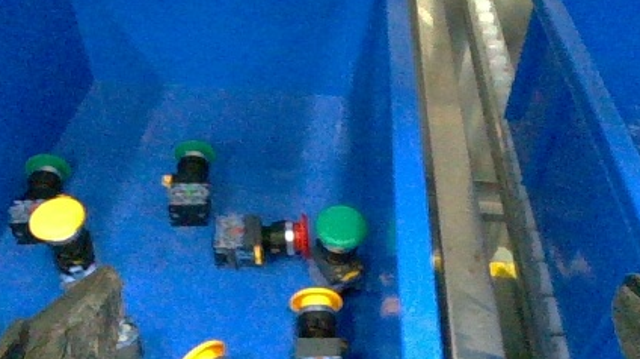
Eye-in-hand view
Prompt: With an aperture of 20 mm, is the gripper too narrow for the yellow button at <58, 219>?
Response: Yes

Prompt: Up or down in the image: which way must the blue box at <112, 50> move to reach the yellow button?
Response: Down

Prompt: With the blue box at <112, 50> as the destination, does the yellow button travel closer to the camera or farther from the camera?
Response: Farther

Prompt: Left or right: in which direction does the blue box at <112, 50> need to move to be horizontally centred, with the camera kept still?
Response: Right

